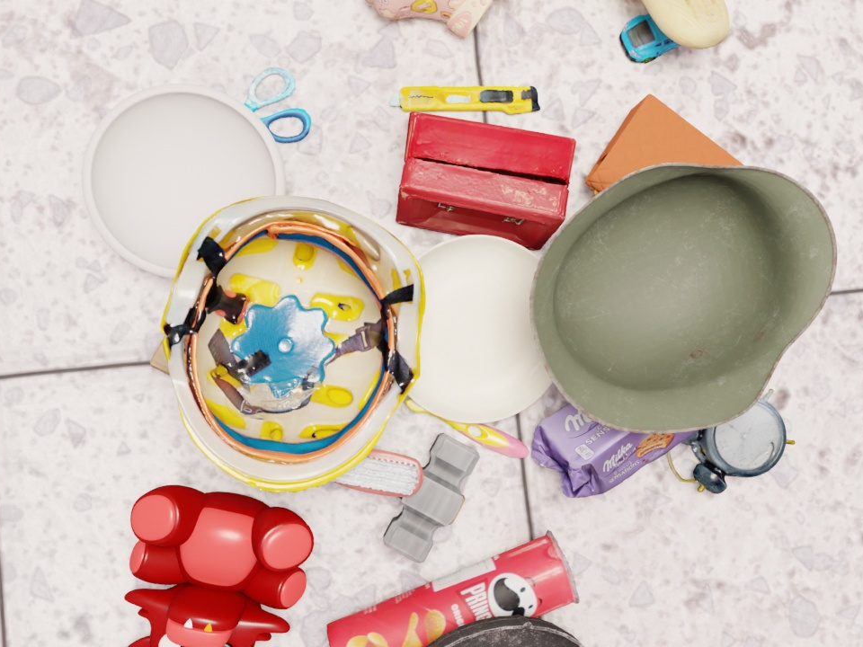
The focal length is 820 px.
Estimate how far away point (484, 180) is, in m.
0.722
